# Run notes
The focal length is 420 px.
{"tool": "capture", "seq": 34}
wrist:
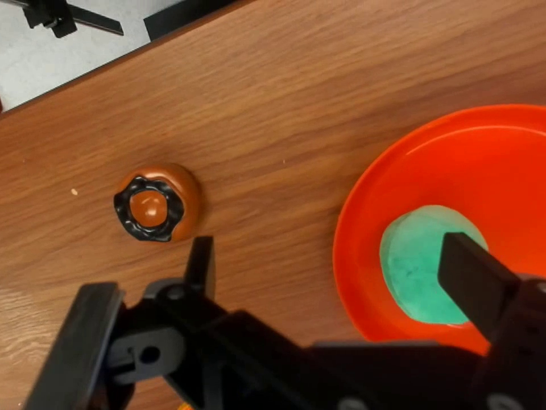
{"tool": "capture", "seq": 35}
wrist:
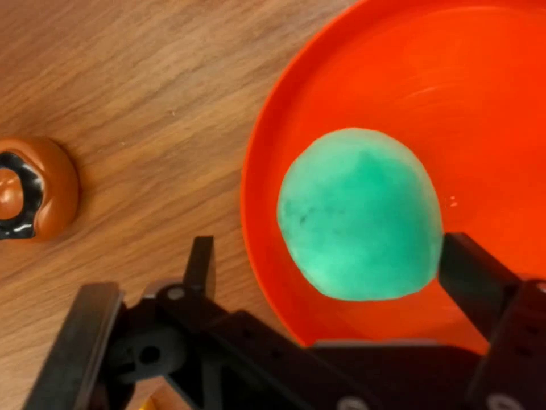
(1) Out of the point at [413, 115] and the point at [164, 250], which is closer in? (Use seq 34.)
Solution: The point at [413, 115] is nearer.
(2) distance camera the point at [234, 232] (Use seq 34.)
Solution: Close to 31.6 cm.
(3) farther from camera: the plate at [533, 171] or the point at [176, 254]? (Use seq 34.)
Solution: The point at [176, 254] is deeper.
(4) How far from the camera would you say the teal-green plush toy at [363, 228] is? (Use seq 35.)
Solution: About 15.1 cm.
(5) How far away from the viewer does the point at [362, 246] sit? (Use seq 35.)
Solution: The depth is 15.2 cm.
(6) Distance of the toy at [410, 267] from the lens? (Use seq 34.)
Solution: The depth is 24.6 cm.
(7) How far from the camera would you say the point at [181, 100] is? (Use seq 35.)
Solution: It's roughly 21.7 cm from the lens.
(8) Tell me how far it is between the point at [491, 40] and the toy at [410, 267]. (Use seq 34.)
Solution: approx 14.7 cm
